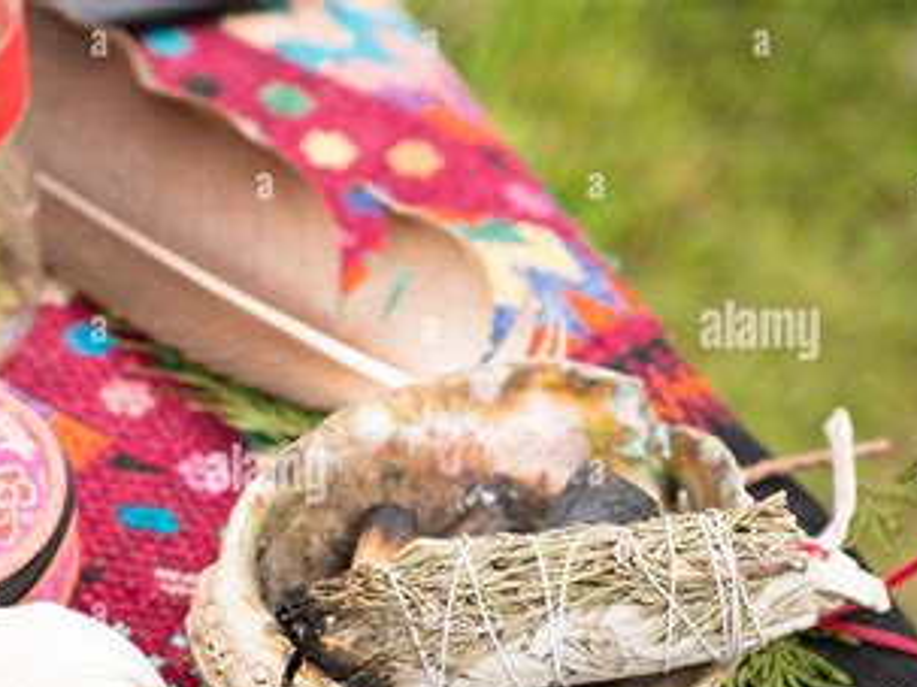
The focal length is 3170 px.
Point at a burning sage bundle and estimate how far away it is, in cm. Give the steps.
Position in the image: (570, 603)
Endpoints: (298, 640), (873, 579)
Size in the image = sqrt((873 - 298)**2 + (640 - 579)**2) = 578 px
Physical size ~ 11.7 cm
Depth = focal length * physical size / size in the image = 3170 * 11.7 / 578 = 64.2 cm
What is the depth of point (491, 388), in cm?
70.3
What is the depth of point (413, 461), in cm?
70.2
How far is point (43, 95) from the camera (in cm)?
82.8
